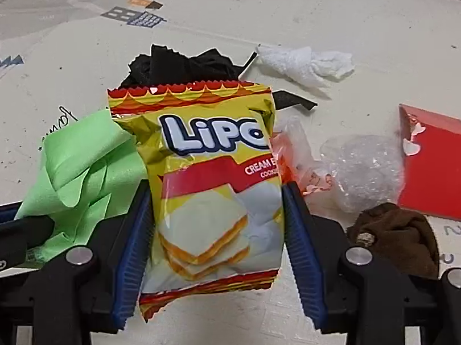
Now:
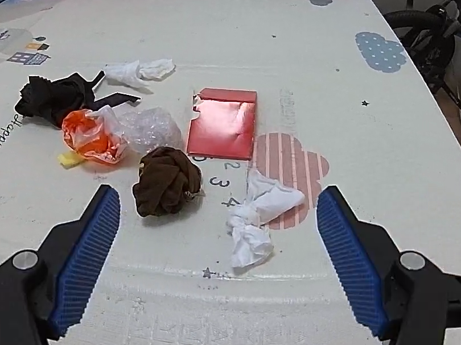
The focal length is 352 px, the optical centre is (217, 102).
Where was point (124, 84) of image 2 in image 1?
[287, 78]
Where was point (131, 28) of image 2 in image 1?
[276, 1]
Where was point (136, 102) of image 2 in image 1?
[312, 109]
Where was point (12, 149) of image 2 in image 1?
hidden
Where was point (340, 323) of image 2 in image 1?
out of view
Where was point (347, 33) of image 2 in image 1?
out of view
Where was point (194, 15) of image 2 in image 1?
[354, 0]
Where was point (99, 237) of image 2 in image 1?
on the gripper
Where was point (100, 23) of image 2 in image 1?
out of view
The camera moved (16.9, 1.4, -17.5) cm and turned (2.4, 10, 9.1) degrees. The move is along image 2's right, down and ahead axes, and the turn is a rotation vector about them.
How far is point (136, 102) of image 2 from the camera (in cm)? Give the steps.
Match in image 1: (312, 109)
Lens distortion: small
Without the rotation = (312, 109) rotated by (-2.4, -10, -9.1) degrees = (250, 113)
Parallax in x = 250 − 136 = 114 px
Pixels from centre = 250 − 217 = 33 px
Depth = (focal length × move right − pixels from centre × move ahead) / parallax = (352 × 16.9 − 33 × (-17.5)) / 114 = (5948.8 − (-577.5)) / 114 = 6526.3 / 114 = 57.2 cm
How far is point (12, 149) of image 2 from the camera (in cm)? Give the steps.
Match in image 1: hidden, so can't triangulate
Depth by eye ≈ 48.1 cm
